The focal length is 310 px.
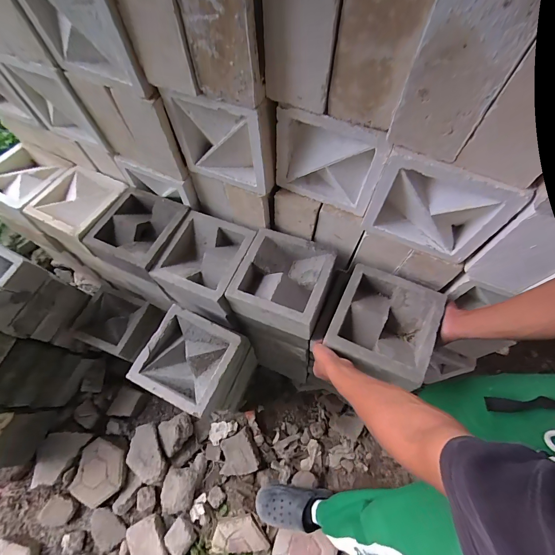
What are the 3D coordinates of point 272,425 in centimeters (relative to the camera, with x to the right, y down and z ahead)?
(-1.9, 58.9, 124.4)

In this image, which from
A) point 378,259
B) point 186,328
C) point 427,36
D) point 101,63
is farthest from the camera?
point 186,328

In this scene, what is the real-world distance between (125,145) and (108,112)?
0.094 metres

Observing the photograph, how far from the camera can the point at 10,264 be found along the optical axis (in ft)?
2.812

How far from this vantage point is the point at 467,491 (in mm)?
220

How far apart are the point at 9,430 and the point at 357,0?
1435mm

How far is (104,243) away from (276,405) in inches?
35.13

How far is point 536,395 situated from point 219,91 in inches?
28.73

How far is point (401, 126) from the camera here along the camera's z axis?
0.436 meters

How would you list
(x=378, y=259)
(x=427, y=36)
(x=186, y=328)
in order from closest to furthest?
(x=427, y=36) < (x=378, y=259) < (x=186, y=328)

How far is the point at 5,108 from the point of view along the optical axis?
2.502ft

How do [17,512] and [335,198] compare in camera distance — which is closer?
[335,198]

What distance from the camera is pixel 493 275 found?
21.87 inches

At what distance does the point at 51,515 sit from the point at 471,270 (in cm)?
148.5

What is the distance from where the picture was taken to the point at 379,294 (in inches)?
28.66

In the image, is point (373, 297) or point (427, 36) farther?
point (373, 297)

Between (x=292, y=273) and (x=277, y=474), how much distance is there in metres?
0.821

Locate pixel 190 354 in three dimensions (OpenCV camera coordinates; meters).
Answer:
(-0.220, 0.195, 0.788)

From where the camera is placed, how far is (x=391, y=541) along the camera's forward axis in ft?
2.037

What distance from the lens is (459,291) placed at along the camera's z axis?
26.00 inches

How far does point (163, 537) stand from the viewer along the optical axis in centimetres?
106.7

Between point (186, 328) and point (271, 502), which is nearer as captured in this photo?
point (186, 328)

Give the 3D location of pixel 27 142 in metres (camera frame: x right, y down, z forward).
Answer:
(-0.704, -0.380, 0.881)
